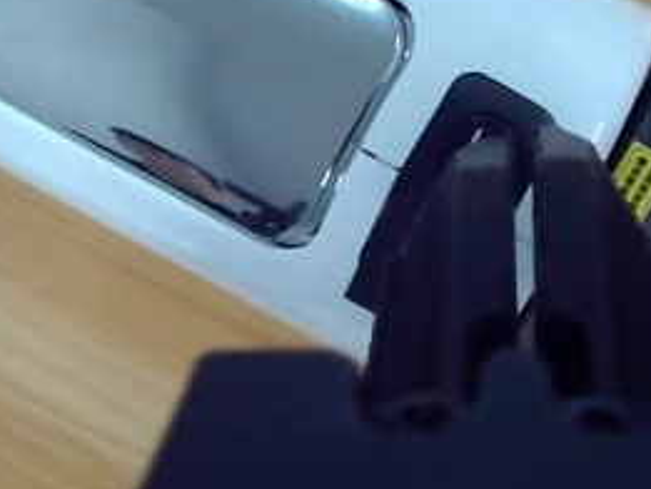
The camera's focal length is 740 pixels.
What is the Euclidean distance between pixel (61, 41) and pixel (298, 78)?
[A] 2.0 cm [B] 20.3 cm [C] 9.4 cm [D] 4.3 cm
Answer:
D
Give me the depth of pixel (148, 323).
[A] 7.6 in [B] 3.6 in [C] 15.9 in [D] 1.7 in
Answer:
C
